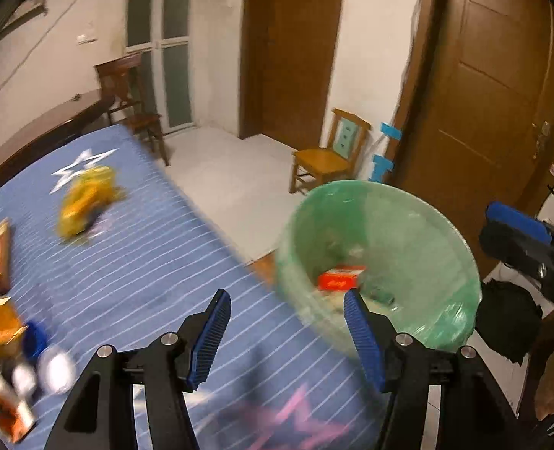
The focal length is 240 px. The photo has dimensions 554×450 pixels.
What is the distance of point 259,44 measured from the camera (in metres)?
1.46

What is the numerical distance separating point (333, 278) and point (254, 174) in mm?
1331

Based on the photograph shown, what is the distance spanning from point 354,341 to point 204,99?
2.50 metres

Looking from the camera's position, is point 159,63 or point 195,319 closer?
point 195,319

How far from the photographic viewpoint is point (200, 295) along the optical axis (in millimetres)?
164

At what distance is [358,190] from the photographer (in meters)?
0.30

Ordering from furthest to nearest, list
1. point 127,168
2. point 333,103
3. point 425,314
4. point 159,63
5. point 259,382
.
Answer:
point 159,63, point 333,103, point 127,168, point 425,314, point 259,382

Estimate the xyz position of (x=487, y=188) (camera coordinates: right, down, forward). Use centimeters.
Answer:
(114.8, -21.4, 88.7)

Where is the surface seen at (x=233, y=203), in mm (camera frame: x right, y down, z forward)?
(-254, -122, 1341)

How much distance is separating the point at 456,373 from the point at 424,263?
268 mm

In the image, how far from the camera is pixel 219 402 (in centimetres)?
11.1

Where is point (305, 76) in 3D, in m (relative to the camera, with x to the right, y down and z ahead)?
(0.187, -1.049, 1.411)

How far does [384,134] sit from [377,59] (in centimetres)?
40.1

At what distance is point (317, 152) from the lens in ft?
4.19

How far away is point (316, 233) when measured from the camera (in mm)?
298

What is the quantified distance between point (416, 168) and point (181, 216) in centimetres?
137.9

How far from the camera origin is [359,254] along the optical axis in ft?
1.13

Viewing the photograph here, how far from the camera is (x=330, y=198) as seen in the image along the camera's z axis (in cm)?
28.9

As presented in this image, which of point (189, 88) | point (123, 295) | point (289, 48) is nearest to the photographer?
point (123, 295)

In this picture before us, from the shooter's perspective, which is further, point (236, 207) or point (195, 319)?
point (236, 207)

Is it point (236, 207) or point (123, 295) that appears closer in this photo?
point (123, 295)

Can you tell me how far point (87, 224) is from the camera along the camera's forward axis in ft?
0.67

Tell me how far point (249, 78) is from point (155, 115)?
0.80m
